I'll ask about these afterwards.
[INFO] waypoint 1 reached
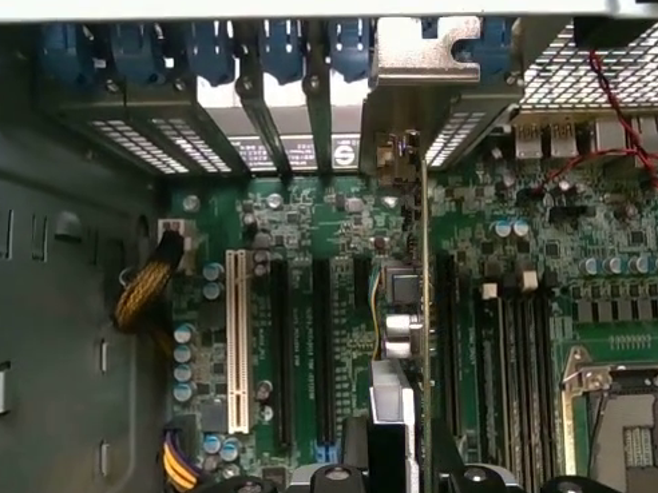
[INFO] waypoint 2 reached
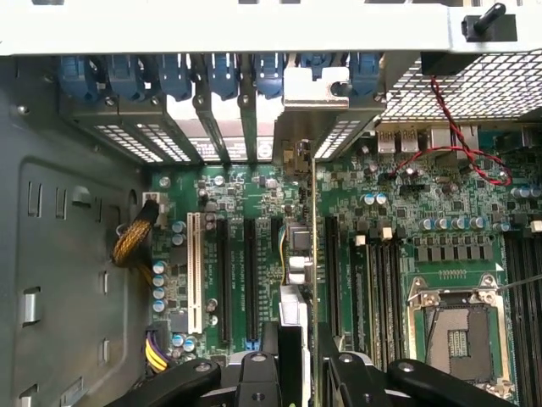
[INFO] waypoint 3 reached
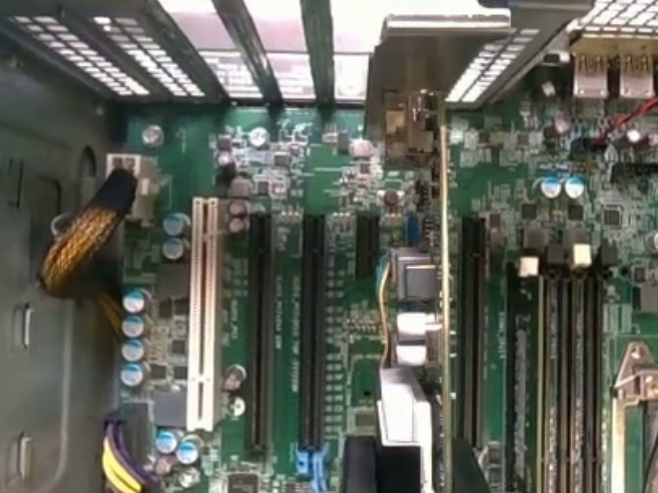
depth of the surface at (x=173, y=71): 208 millimetres
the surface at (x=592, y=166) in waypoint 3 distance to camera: 248 millimetres
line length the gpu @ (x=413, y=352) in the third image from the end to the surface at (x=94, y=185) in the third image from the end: 139 millimetres
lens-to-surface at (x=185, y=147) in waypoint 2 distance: 211 millimetres
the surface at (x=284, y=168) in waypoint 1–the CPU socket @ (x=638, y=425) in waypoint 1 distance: 217 millimetres
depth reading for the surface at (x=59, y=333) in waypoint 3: 215 millimetres
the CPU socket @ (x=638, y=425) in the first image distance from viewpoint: 254 millimetres
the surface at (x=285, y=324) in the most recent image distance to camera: 250 millimetres
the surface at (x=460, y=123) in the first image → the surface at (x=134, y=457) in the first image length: 192 millimetres
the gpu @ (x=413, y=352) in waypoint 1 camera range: 133 millimetres
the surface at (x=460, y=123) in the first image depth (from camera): 187 millimetres
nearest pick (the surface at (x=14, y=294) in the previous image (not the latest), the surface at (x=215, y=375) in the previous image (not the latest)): the surface at (x=215, y=375) in the previous image (not the latest)
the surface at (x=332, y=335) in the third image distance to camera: 249 millimetres
